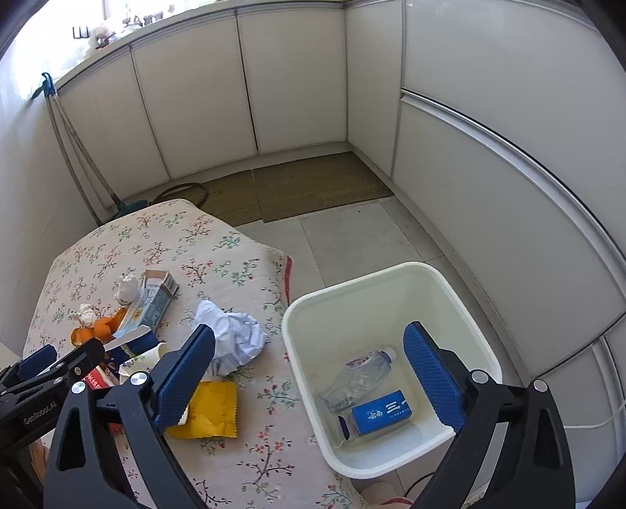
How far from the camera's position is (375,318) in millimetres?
365

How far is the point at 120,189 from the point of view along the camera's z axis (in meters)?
0.833

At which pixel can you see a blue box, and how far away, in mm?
(380, 411), 374 mm

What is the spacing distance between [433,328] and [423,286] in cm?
6.9

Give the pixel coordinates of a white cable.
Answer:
[594, 426]

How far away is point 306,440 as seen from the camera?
188 mm

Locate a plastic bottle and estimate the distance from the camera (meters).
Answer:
[360, 375], 0.435 meters

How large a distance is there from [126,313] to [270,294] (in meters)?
0.209

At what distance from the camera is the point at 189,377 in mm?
78

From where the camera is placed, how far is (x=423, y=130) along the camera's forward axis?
0.535 meters

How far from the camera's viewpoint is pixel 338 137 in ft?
3.346

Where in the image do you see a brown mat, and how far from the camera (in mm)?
(302, 187), 929 mm

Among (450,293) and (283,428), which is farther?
(450,293)

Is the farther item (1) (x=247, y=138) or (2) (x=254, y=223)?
(1) (x=247, y=138)

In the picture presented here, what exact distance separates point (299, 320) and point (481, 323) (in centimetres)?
51.2

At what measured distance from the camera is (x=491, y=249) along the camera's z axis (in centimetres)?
42.5

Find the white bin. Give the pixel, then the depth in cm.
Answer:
(394,355), 45.4 cm

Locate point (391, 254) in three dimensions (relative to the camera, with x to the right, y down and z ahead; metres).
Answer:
(0.228, -0.002, 0.687)

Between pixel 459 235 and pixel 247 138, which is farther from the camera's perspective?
pixel 247 138

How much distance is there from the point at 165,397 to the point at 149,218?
48.3 cm

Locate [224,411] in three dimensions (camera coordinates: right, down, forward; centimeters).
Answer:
(-8.6, 15.3, 19.4)

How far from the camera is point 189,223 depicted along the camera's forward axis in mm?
421
